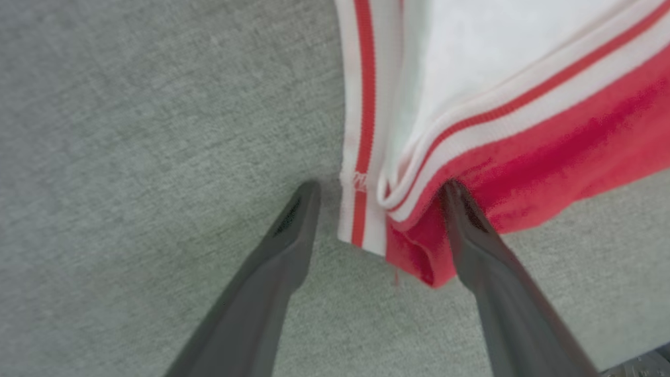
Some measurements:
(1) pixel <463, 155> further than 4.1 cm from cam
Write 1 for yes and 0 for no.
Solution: 1
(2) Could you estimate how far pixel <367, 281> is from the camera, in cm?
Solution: Around 11 cm
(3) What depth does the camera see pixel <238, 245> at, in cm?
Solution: Around 10 cm
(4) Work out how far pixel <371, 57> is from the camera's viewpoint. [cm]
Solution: Around 8 cm
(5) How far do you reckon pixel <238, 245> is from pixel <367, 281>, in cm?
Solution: Around 4 cm
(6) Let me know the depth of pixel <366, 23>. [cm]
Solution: Around 7 cm
